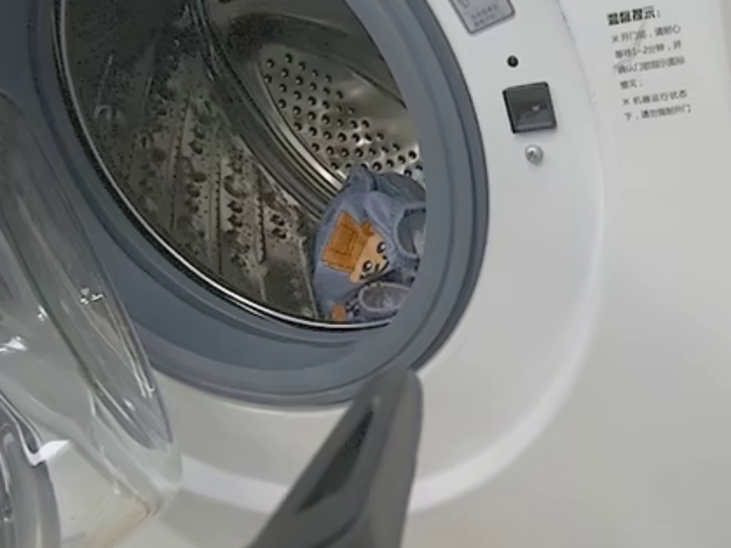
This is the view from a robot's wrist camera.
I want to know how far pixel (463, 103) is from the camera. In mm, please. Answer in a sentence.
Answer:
It's 405 millimeters away.
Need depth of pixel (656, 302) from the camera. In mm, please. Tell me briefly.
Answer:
Roughly 388 millimeters.
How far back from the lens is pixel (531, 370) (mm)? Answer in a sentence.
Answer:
It's 461 millimeters away.
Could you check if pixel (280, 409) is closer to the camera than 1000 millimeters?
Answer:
yep
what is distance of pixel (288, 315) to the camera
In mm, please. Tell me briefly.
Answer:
Close to 611 millimeters.
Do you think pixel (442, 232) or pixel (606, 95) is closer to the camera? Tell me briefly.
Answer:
Should be pixel (606, 95).
